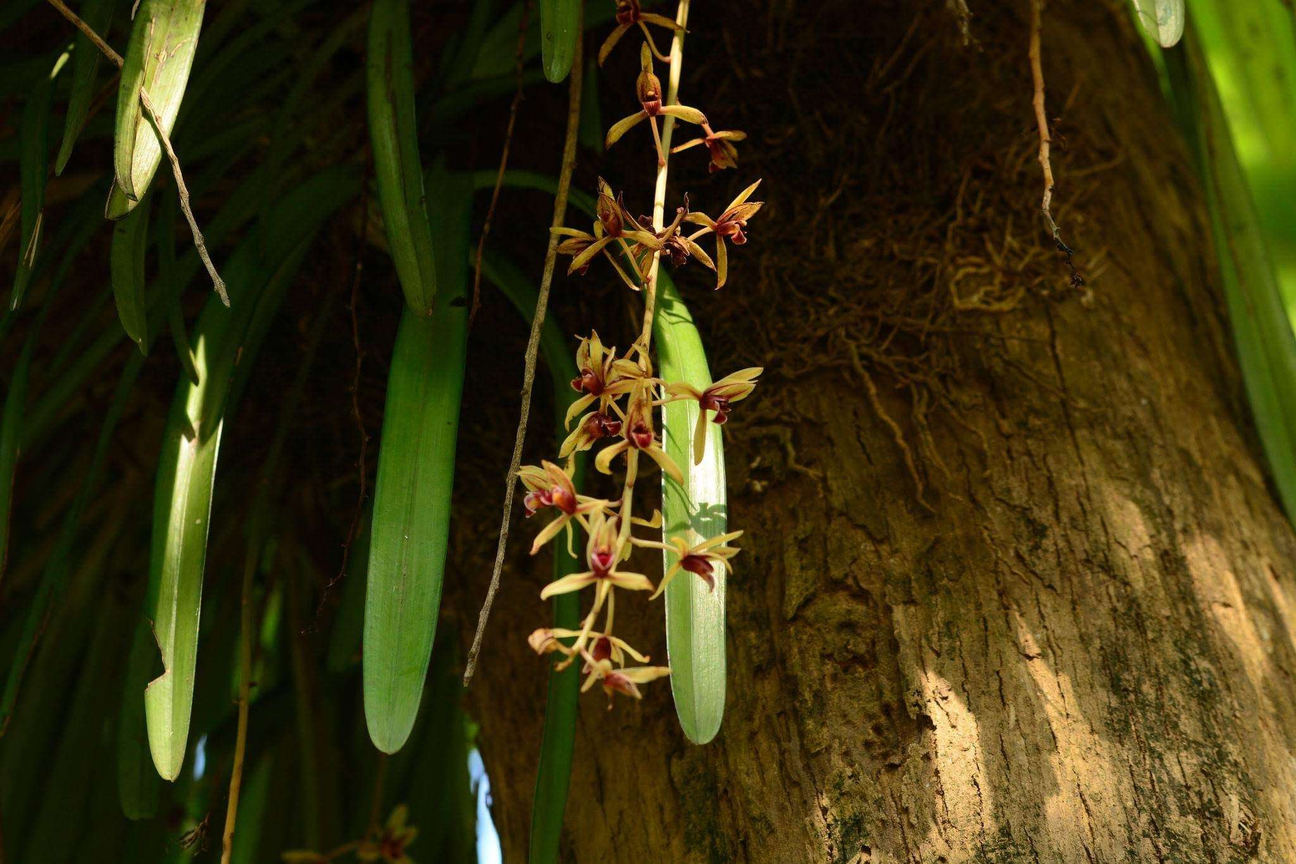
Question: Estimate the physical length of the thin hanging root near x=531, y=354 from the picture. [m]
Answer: Estimated 0.275 m.

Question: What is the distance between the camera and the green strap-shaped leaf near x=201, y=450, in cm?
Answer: 71.2 cm from the camera.

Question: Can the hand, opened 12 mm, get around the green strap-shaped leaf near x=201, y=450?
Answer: No

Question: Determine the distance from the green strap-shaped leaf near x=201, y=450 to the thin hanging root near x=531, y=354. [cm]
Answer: It's about 19.0 cm.

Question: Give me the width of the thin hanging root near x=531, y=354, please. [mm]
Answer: Approximately 4 mm.

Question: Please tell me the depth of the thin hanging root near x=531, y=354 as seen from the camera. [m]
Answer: Close to 0.618 m.

